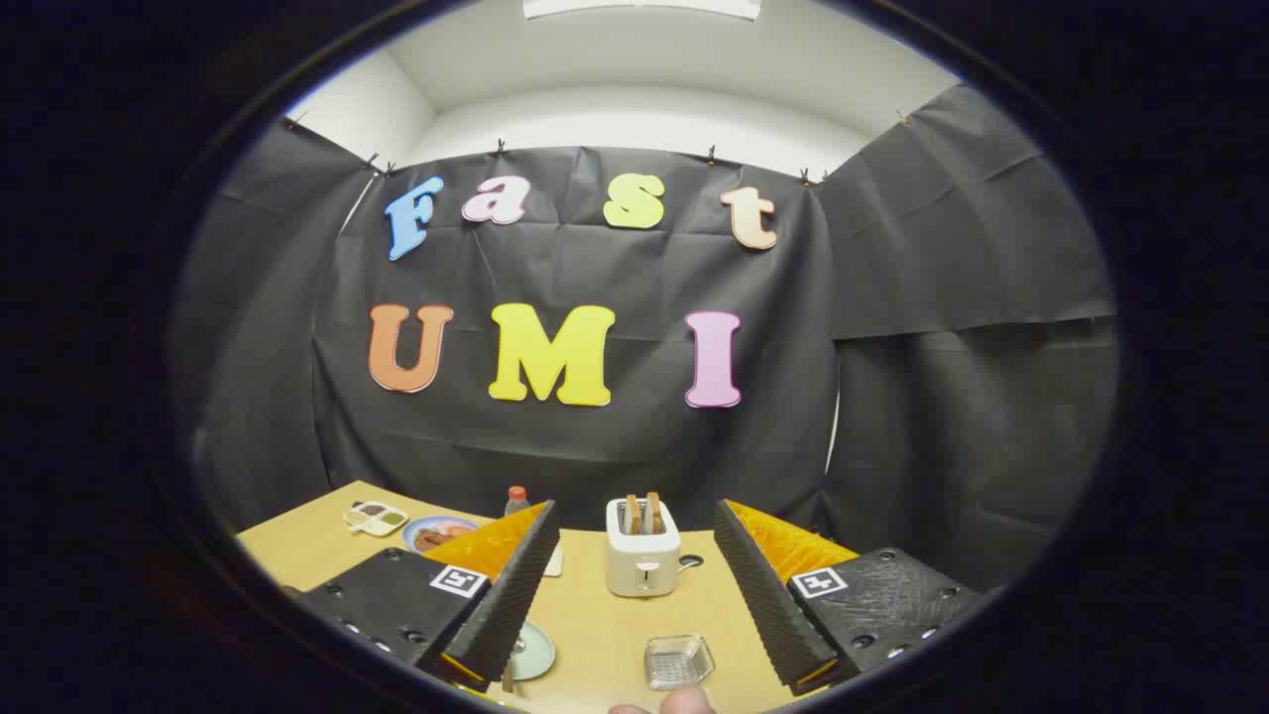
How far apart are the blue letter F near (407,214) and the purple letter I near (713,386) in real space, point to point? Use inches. 50.6 inches
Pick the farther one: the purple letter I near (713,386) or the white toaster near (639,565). the purple letter I
